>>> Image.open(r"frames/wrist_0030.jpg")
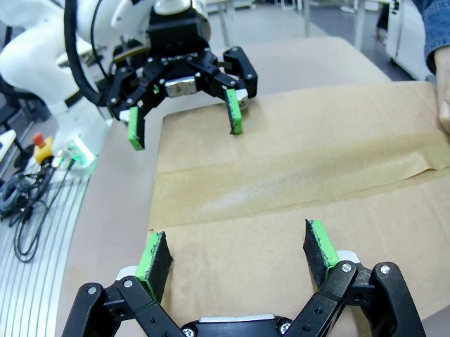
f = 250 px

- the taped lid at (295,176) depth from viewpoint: 18.0 cm
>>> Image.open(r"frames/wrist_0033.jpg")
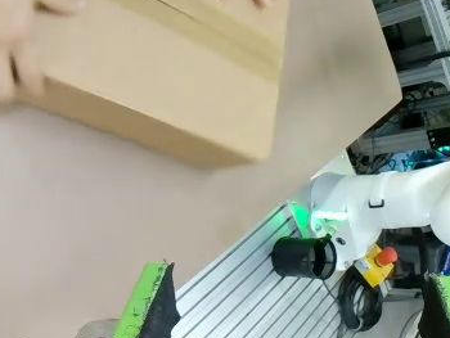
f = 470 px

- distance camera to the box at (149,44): 46.4 cm
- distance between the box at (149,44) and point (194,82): 6.6 cm
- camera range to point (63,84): 40.3 cm
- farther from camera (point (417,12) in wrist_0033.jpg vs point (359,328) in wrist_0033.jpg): point (417,12) in wrist_0033.jpg
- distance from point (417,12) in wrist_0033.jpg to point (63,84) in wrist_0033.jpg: 162.7 cm
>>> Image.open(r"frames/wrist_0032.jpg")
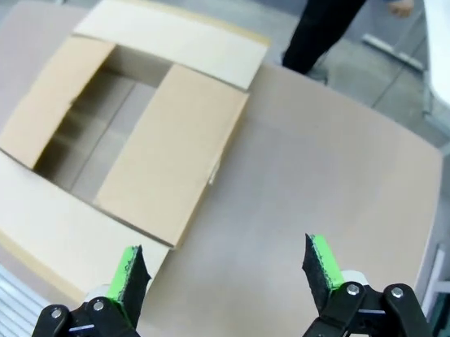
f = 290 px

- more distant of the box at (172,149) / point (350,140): point (350,140)
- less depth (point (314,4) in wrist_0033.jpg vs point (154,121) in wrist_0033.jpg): point (154,121) in wrist_0033.jpg
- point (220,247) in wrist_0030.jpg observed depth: 15.3 cm
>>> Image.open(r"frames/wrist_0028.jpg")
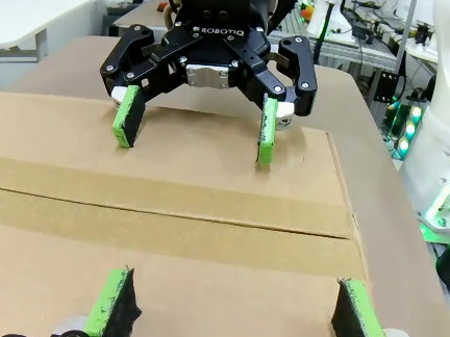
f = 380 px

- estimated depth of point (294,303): 15.7 cm
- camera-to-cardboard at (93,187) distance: 20.7 cm
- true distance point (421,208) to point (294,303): 52.3 cm
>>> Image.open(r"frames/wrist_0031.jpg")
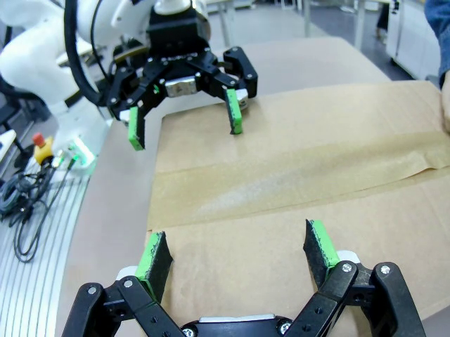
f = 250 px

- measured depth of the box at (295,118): 23.2 cm
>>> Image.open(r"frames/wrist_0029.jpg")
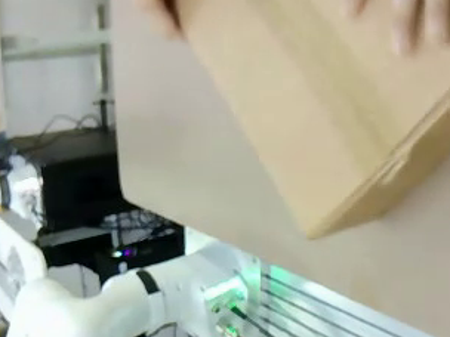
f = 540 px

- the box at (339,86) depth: 43.4 cm
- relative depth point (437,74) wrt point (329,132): -8.9 cm
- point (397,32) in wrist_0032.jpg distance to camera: 157.6 cm
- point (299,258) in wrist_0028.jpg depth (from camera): 17.9 cm
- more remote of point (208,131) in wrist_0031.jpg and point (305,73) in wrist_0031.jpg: point (305,73) in wrist_0031.jpg
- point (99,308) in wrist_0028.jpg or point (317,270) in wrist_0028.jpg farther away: point (317,270) in wrist_0028.jpg
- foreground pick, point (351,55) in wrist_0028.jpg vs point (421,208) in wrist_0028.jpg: point (421,208) in wrist_0028.jpg
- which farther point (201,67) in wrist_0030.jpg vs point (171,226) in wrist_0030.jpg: point (201,67) in wrist_0030.jpg
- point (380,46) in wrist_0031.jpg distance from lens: 241.5 cm
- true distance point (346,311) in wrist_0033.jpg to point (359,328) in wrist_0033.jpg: 6.9 cm
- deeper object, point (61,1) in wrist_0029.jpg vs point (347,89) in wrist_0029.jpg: point (61,1) in wrist_0029.jpg
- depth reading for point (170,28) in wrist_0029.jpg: 61.5 cm
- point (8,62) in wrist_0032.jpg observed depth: 56.4 cm
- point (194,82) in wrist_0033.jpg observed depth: 49.7 cm
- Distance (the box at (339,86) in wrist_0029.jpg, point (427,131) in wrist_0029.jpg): 8.5 cm
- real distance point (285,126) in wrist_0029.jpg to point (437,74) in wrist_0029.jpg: 16.6 cm
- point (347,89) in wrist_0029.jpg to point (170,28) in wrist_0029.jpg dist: 26.4 cm
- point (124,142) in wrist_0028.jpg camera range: 23.9 cm
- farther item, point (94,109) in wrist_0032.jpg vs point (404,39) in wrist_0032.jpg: point (404,39) in wrist_0032.jpg
